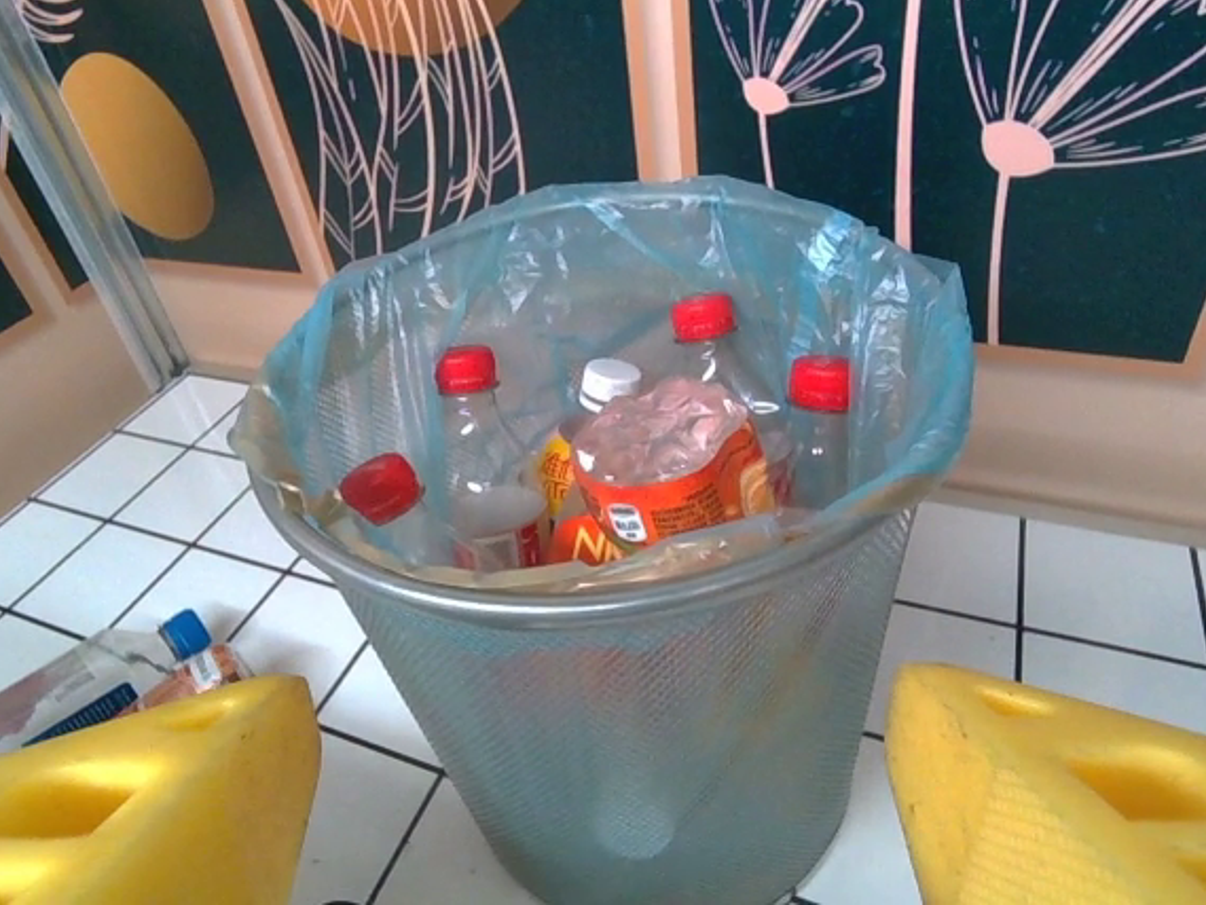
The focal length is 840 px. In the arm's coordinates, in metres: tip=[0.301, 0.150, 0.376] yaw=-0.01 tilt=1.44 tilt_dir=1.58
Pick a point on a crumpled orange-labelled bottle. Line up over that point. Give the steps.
Crumpled orange-labelled bottle: pixel (669, 457)
Spot straight below the gripper: below the picture
Gap right in the picture ≈ 0.015 m
Gap up in the picture ≈ 0.153 m
Picture right, in the arm's axes = (cos(yaw), sin(yaw)) = (cos(-0.01), sin(-0.01)) = (1.000, -0.010)
Picture up, in the arm's axes = (-sin(yaw), cos(yaw)) = (0.010, 1.000)
Move = gap right * picture right + gap up * picture up = 0.015 * (1.000, -0.010) + 0.153 * (0.010, 1.000) = (0.017, 0.153) m
Target = tip + move = (0.301, 0.150) + (0.017, 0.153) = (0.318, 0.303) m
Length of the move = sqrt(0.017^2 + 0.153^2) = 0.154 m
Already lined up (within 0.02 m)? 0.154 >= 0.02, so no
